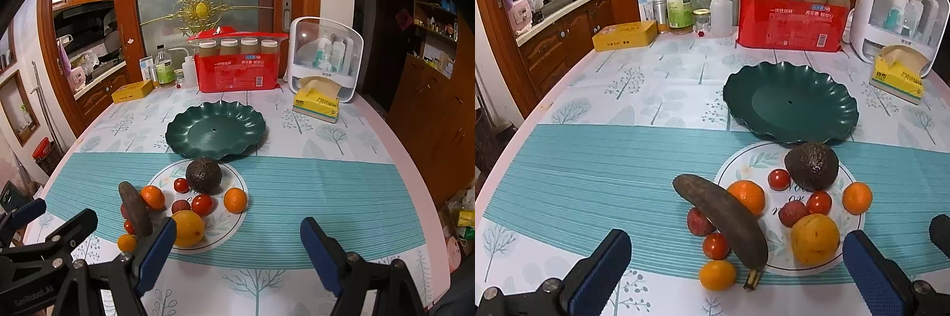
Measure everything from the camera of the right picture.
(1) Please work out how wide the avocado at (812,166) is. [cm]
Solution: I'd estimate 6.7 cm.
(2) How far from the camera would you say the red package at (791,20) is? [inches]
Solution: Approximately 20.7 in.
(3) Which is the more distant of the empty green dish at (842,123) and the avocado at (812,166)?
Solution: I'd go with the empty green dish.
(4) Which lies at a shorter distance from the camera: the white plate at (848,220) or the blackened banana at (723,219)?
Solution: Should be the blackened banana.
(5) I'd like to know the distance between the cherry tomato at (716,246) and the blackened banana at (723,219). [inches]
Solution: I get 1.3 in.
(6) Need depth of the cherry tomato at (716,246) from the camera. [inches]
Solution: Depth: 9.6 in.
